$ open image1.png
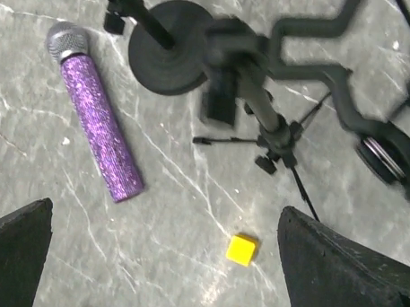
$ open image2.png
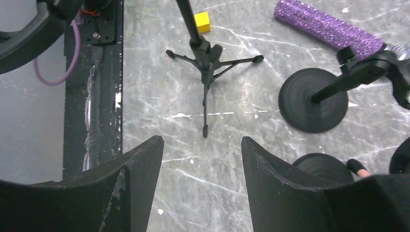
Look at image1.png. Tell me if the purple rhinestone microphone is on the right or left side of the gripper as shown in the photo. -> left
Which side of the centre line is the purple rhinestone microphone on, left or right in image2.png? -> right
